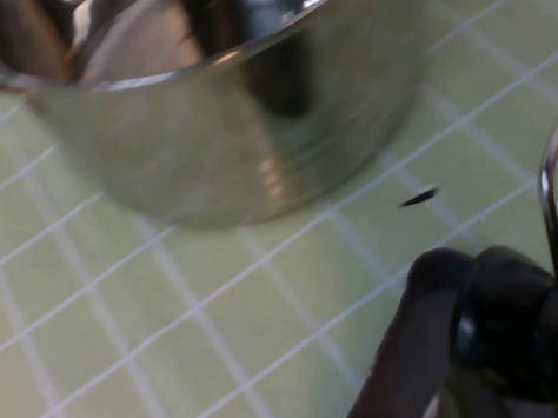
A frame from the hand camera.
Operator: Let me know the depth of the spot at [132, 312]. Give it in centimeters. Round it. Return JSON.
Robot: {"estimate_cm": 35}
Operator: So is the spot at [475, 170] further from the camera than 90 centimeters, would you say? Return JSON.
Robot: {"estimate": false}
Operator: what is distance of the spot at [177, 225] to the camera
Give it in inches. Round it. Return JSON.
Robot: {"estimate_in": 15}
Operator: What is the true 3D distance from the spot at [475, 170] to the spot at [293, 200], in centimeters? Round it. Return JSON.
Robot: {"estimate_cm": 9}
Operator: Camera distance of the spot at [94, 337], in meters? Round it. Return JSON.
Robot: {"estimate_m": 0.35}
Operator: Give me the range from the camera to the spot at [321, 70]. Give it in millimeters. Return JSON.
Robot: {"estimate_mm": 290}
